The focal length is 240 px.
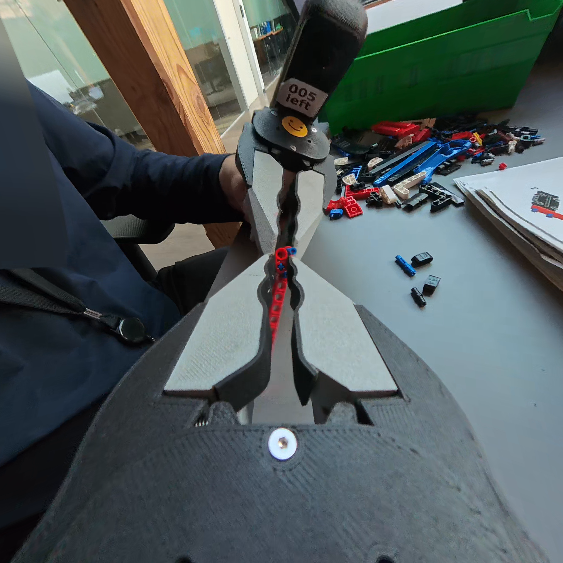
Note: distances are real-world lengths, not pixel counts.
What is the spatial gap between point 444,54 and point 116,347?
543 mm

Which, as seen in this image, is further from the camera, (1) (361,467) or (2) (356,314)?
(2) (356,314)

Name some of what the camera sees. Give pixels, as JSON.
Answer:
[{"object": "blue pin", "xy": [291, 250]}]

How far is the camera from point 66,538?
0.04 m

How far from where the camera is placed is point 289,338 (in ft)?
0.65

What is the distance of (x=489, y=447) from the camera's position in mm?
125

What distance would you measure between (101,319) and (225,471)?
251 millimetres

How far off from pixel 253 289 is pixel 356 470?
72 millimetres

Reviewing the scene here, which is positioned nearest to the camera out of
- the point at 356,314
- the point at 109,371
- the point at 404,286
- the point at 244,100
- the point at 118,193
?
the point at 356,314

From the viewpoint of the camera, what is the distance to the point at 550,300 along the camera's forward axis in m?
0.16

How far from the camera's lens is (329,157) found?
8.84 inches

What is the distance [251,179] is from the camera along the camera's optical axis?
18.0 centimetres

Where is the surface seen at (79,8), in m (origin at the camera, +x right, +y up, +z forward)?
(-0.502, 0.679, 0.588)

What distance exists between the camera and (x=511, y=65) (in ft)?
1.00

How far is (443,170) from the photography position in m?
0.28

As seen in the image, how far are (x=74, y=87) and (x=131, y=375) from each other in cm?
414.5

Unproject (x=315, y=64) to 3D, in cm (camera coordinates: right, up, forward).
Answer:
(2.6, 16.3, 17.7)

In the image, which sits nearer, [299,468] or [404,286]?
[299,468]
